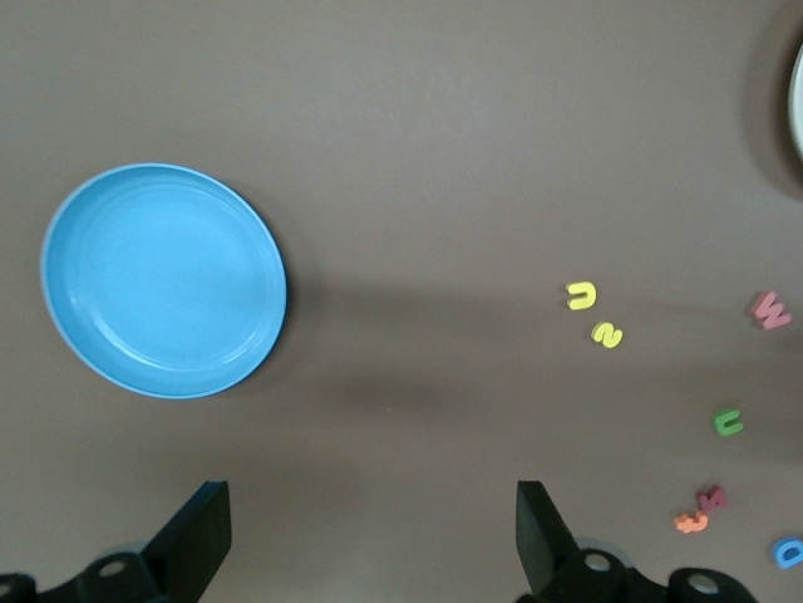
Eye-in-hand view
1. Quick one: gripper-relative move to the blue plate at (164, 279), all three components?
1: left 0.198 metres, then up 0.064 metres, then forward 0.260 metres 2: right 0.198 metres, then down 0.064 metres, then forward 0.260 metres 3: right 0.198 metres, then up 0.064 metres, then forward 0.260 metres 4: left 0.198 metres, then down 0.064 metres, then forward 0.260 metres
1: left 0.198 metres, then up 0.064 metres, then forward 0.260 metres
